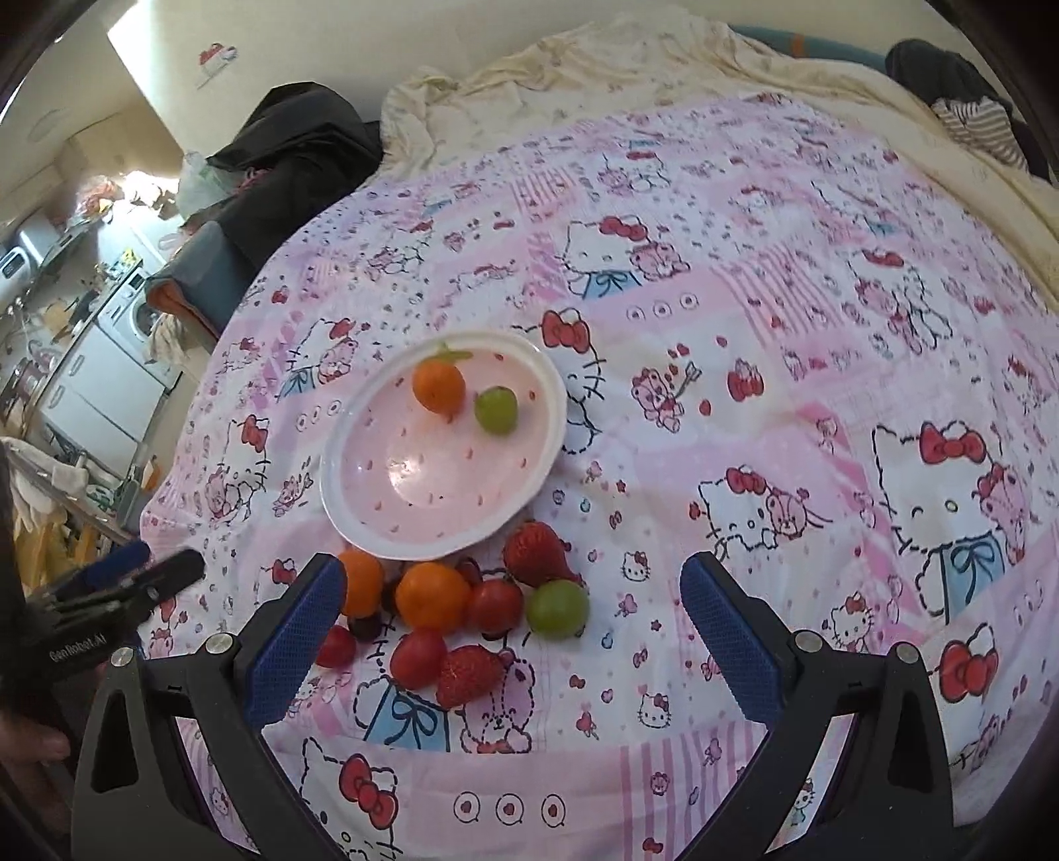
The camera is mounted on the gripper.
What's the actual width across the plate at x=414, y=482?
Approx. 19.7 centimeters

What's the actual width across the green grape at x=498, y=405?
Approx. 3.1 centimeters

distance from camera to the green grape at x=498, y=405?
Approx. 28.6 centimeters

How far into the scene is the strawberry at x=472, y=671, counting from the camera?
Approx. 17.8 centimeters

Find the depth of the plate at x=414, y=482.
Approx. 30.3 centimeters

